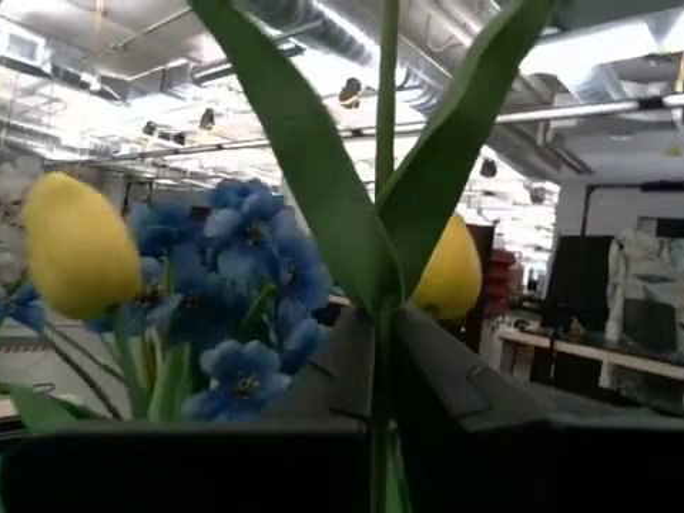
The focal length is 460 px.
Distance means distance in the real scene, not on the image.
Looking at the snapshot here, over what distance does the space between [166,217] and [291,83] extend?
0.102 metres

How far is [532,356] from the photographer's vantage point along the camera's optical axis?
282.8cm

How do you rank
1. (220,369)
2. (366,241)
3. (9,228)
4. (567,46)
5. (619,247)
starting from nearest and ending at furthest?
1. (366,241)
2. (220,369)
3. (9,228)
4. (567,46)
5. (619,247)

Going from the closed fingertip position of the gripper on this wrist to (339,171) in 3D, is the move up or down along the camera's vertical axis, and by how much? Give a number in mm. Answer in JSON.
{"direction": "up", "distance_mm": 35}

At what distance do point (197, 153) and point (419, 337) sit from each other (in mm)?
5473

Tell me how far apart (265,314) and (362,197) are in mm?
94

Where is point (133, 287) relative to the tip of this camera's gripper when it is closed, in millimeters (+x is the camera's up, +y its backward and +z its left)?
(7, -45, 79)

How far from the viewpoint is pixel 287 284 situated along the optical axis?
0.584ft

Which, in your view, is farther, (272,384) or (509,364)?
(509,364)

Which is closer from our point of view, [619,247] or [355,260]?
[355,260]

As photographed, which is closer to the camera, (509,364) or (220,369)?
(220,369)

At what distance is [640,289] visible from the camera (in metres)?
3.688

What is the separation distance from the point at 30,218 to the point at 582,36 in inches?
121.40

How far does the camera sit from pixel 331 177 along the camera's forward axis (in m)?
0.097

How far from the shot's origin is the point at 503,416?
0.059m

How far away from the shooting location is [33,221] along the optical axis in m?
0.148

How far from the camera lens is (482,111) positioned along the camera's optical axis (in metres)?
0.106

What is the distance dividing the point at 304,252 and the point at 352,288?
0.269 feet

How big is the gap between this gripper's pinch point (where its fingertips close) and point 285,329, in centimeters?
7.2

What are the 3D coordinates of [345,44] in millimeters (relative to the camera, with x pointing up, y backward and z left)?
(1560, -3360, -23)

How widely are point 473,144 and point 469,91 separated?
12 millimetres

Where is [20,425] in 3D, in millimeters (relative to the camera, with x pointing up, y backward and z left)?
(-219, -579, 416)

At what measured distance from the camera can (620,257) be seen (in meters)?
3.817

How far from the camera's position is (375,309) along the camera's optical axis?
97mm

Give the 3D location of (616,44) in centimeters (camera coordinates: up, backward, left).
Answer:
(121.0, -263.8, -156.6)

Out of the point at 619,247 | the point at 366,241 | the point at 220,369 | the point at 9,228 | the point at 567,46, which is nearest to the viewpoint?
the point at 366,241

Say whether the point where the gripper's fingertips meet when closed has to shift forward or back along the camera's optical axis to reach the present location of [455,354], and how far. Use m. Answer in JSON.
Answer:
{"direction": "back", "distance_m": 0.032}
